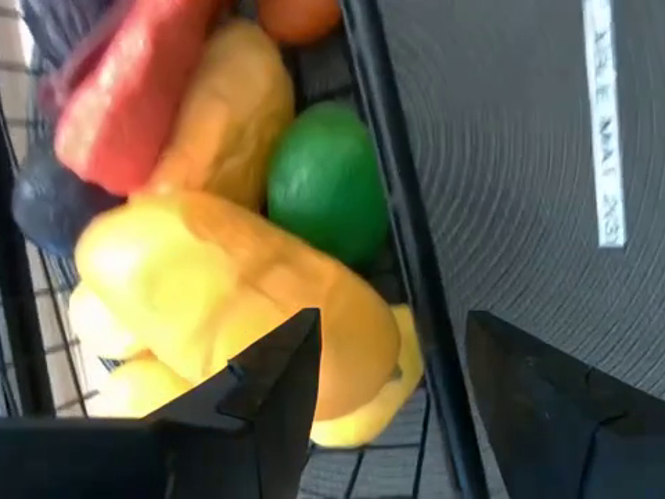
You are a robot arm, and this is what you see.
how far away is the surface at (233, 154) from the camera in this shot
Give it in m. Somewhere near 0.176 m.
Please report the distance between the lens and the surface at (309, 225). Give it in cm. Somewhere near 17.6 cm.
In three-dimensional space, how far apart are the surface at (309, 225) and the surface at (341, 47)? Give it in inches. My estimate is 3.3 in.
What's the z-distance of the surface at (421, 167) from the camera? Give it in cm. Close to 19.4 cm.
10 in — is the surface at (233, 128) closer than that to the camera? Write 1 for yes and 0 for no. 1
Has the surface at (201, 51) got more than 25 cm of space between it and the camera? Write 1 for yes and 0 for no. 0
